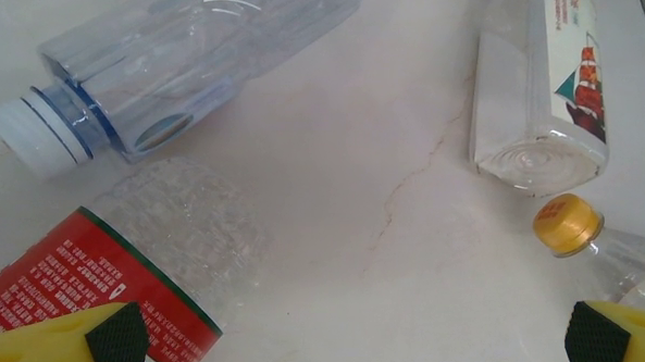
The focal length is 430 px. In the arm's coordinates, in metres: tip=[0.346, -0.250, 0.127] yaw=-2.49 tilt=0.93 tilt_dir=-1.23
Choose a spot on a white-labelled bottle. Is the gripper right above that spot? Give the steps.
White-labelled bottle: at (537, 138)
Going straight down, the gripper lands at: (260, 340)
Offset right in the picture ≈ 0.116 m
Offset up in the picture ≈ 0.089 m
Picture right, in the arm's axes = (cos(yaw), sin(yaw)) = (cos(-2.49), sin(-2.49)) = (-0.795, -0.606)
Picture up, in the arm's axes = (-sin(yaw), cos(yaw)) = (0.606, -0.795)
Move = offset right × picture right + offset up × picture up = 0.116 × (-0.795, -0.606) + 0.089 × (0.606, -0.795) = (-0.038, -0.141) m
Target = tip + move = (0.346, -0.250) + (-0.038, -0.141) = (0.308, -0.391) m
Distance to move = √((-0.038)² + (-0.141)²) = 0.146 m
Lined up (within 0.02 m)? 0.146 ≥ 0.02, so no
